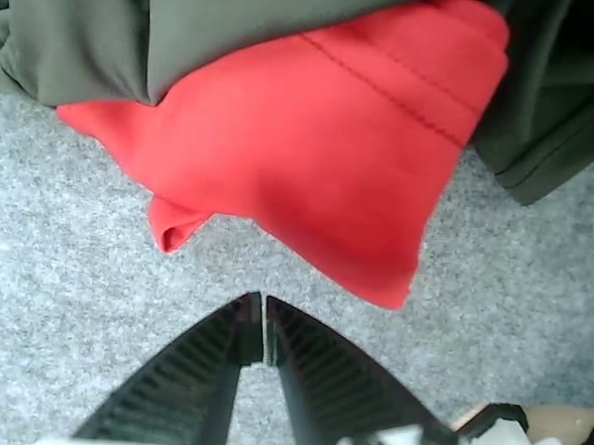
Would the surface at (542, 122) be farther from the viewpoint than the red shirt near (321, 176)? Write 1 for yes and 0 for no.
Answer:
1
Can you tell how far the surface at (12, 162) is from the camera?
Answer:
About 7.5 in.
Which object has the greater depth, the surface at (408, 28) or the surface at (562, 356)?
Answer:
The surface at (562, 356).
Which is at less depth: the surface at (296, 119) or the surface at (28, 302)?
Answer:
The surface at (296, 119).
